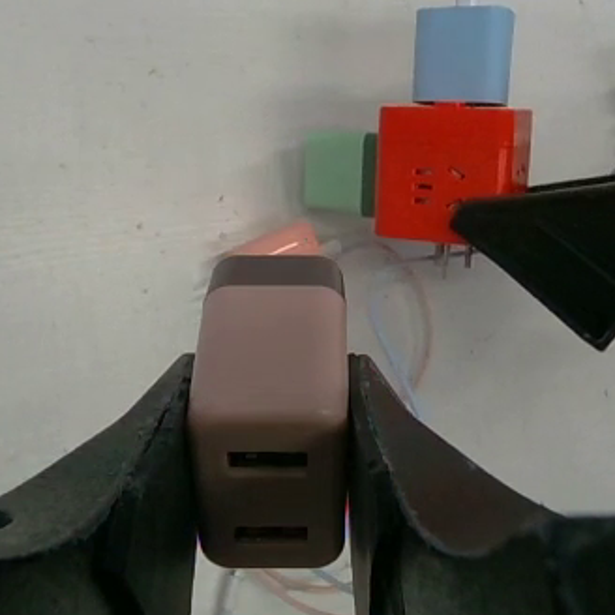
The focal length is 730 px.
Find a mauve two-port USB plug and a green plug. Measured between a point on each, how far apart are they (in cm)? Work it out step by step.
Mauve two-port USB plug: at (267, 424), depth ≈ 11.4 cm
Green plug: at (342, 173), depth ≈ 36.6 cm
Gap in the image plane ≈ 6.6 cm
Depth gap = 36.6 - 11.4 = 25.2 cm
Straight-line distance = sqrt(gap in the image plane^2 + depth gap^2) = sqrt(6.6^2 + 25.2^2) = 26.0 cm
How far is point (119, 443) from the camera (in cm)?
9.7
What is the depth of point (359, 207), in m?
0.359
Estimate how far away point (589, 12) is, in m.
0.517
